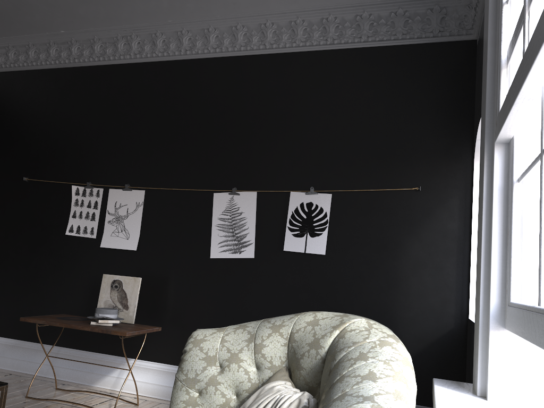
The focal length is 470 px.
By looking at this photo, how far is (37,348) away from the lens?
202 inches

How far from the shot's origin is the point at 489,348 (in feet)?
5.82

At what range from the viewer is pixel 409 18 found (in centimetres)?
437

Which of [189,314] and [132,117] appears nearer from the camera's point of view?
[189,314]

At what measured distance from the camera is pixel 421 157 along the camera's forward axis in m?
4.20

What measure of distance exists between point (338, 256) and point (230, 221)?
113 cm

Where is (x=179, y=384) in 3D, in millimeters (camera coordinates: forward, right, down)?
(2584, -506, 938)

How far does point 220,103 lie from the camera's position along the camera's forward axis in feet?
16.1

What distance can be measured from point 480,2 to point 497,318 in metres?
2.89

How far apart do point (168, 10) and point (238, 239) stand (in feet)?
8.18

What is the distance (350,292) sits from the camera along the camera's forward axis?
13.8ft

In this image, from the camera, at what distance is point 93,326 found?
410 cm

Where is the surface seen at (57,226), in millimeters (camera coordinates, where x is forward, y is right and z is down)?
(5322, -2428, 149)

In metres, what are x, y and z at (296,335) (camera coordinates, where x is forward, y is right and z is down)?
(2.41, 0.12, 0.62)

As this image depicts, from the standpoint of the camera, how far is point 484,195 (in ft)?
6.28

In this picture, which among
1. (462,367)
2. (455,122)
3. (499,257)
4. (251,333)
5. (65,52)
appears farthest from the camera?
(65,52)

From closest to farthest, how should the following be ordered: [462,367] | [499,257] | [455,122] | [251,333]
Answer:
[499,257] < [251,333] < [462,367] < [455,122]

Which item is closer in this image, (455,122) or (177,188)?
(455,122)

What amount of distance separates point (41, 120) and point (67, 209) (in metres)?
1.19

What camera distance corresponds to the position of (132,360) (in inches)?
188

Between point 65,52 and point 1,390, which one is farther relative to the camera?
point 65,52

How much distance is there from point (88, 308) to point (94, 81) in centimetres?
258

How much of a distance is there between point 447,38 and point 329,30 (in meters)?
1.09
